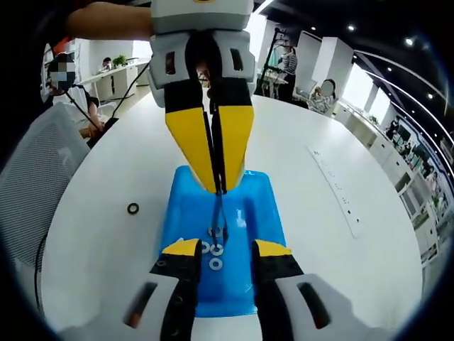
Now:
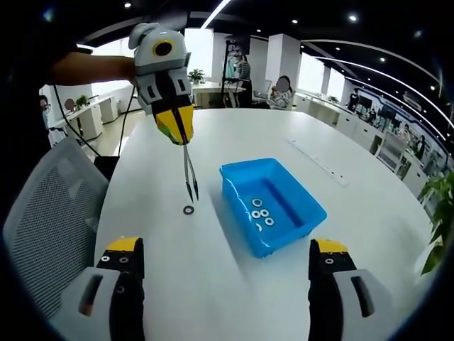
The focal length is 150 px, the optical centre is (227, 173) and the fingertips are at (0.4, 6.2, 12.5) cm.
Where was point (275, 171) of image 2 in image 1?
[261, 193]
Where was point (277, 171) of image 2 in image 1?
[263, 193]
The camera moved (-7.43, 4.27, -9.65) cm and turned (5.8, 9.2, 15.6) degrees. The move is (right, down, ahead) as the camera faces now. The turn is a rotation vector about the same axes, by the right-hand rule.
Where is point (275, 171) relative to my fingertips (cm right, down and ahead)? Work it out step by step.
Same point in image 1: (261, 193)
Lens distortion: small
With the camera's turn undone = (261, 193) rotated by (-5.8, -9.2, -15.6) degrees = (243, 201)
Shift in x = 243 − 275 = -32 px
Pixels from centre = 243 − 227 = 16 px
Depth = (focal length × move right − pixels from centre × move ahead) / shift = (150 × (-7.43) − 16 × (-9.65)) / (-32) = (-1114.5 − (-154.4)) / (-32) = -960.1 / (-32) = 30.0 cm
Right of the camera ≈ 9.8 cm
Down from the camera ≈ -0.4 cm
From the fingertips = (right, down, depth) − fingertips = (9.8, -0.4, 30.0) − (0.4, 6.2, 12.5) = (9.4, -6.6, 17.5) cm
Between the fingers? no
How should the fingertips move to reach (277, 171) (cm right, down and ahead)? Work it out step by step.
Same point in image 1: (263, 193)
Lens distortion: small
With the camera's turn undone = (263, 193) rotated by (-5.8, -9.2, -15.6) degrees = (245, 201)
Shift in x = 245 − 277 = -32 px
Pixels from centre = 245 − 227 = 18 px
Depth = (focal length × move right − pixels from centre × move ahead) / shift = (150 × (-7.43) − 18 × (-9.65)) / (-32) = (-1114.5 − (-173.7)) / (-32) = -940.8 / (-32) = 29.4 cm
Right of the camera ≈ 10.0 cm
Down from the camera ≈ -0.4 cm
From the fingertips = (right, down, depth) − fingertips = (10.0, -0.4, 29.4) − (0.4, 6.2, 12.5) = (9.6, -6.6, 16.9) cm
Between the fingers? no
